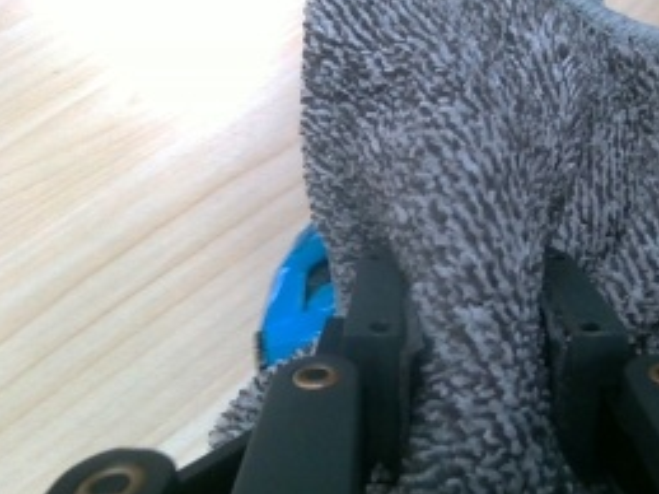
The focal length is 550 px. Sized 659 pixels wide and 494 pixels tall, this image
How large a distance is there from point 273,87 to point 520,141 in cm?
12.2

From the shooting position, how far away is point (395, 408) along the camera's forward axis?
2.91 inches

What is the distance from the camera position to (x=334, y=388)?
2.68 inches

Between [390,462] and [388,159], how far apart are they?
0.162 ft

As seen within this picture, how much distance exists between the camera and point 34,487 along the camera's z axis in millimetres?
142

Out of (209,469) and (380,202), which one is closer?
(209,469)

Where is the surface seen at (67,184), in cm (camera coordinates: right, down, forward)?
(-8.0, -1.9, 18.4)

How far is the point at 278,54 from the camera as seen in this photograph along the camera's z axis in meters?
0.20

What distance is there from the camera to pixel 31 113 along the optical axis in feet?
0.66

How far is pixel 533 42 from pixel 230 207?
0.10 m

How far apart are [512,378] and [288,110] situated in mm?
138

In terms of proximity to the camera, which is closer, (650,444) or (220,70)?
(650,444)

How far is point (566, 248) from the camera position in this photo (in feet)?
0.31

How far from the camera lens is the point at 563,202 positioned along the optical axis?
0.09 metres

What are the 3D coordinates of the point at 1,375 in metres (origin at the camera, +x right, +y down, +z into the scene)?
(-0.085, 0.034, 0.156)

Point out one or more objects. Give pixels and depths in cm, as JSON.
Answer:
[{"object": "grey cloth", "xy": [533, 141], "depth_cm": 9.2}]

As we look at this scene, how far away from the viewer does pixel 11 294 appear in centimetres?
16.8

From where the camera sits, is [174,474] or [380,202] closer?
[174,474]
